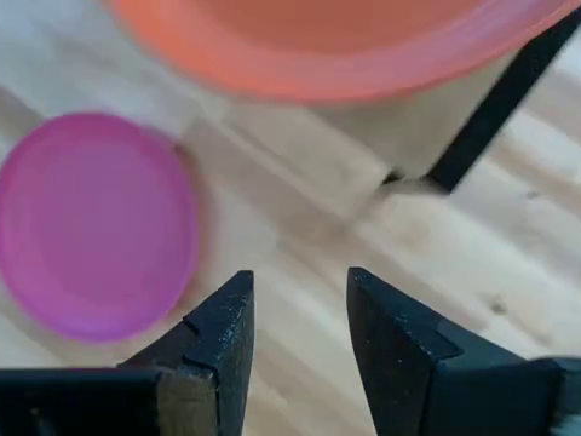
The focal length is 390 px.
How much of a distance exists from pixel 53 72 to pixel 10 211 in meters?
0.133

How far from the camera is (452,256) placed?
31.3 cm

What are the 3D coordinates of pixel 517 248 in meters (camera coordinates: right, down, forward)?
(0.171, 0.023, 0.307)

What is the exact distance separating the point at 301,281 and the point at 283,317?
1.37 inches

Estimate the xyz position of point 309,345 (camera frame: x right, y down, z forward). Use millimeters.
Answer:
(15, 107, 329)

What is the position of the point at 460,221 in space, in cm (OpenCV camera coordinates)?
(13.0, 0.2, 31.0)

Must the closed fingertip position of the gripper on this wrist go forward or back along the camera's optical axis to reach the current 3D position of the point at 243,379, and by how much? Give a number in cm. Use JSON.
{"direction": "back", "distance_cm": 2.5}

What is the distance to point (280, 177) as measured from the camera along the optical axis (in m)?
0.324

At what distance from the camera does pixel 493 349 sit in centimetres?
6.6

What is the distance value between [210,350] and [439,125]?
0.136m

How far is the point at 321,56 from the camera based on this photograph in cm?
13.0

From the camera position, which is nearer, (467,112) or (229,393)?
(229,393)

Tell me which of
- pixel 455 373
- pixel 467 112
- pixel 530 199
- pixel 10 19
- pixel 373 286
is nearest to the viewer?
pixel 455 373

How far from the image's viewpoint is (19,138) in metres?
0.349

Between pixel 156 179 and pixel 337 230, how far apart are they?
0.158 m

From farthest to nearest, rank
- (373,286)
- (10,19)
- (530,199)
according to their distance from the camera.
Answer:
1. (10,19)
2. (530,199)
3. (373,286)

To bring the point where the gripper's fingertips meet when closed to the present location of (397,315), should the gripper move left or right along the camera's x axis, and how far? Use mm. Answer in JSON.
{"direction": "right", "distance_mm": 18}

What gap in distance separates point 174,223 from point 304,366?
0.163 meters

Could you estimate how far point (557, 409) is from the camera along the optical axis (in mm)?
41

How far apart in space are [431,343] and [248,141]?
0.912 feet

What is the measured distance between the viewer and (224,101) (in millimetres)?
325

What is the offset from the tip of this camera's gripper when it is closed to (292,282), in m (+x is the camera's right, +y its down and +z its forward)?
(-0.002, 0.035, 0.218)

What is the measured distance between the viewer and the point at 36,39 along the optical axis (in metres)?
0.342

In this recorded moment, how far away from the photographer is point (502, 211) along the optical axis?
306 millimetres

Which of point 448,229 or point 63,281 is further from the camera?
point 63,281

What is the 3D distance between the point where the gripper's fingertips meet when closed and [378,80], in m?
0.065

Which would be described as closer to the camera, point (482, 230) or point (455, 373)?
point (455, 373)
